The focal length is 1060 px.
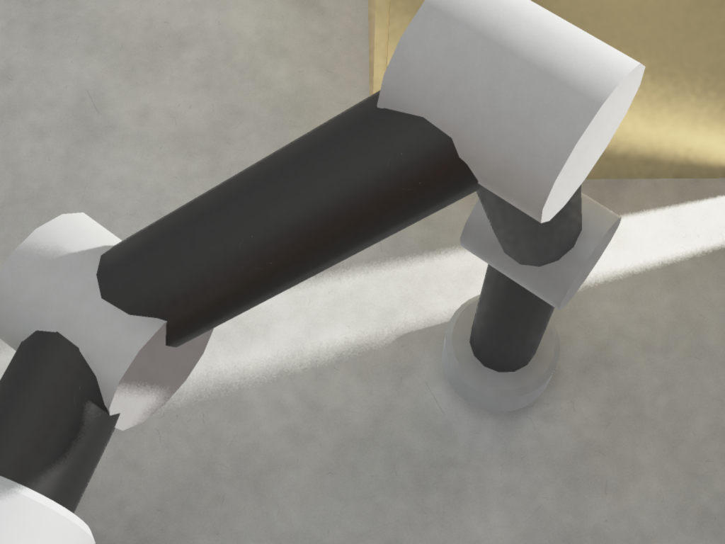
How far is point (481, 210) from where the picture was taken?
1.668ft

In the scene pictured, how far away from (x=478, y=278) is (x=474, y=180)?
400mm

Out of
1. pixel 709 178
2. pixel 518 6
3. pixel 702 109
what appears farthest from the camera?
pixel 709 178

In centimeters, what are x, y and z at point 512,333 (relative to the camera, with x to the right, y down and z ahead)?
(8.4, 3.5, 59.2)

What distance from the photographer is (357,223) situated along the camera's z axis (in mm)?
325

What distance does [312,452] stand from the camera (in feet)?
2.166

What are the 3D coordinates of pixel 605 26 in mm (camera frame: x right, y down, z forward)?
(137, -138, 597)

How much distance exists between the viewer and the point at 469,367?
25.51 inches

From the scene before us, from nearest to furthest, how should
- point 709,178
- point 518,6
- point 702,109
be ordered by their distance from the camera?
point 518,6 → point 702,109 → point 709,178

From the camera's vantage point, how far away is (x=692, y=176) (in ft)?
2.449

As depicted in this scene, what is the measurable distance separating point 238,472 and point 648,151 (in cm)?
34.5

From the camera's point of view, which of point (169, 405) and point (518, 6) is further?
point (169, 405)

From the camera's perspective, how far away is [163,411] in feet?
2.202

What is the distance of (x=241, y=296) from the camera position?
0.346 metres

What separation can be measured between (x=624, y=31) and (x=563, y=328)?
20.0 cm

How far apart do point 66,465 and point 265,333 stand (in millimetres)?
356

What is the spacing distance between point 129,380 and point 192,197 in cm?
39.7

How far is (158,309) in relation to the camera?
350mm

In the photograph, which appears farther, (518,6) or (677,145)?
(677,145)

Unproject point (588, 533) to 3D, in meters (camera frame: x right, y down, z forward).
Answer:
(0.137, 0.158, 0.639)

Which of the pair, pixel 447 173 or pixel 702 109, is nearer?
pixel 447 173

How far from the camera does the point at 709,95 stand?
2.158 feet

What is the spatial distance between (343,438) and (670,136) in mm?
292
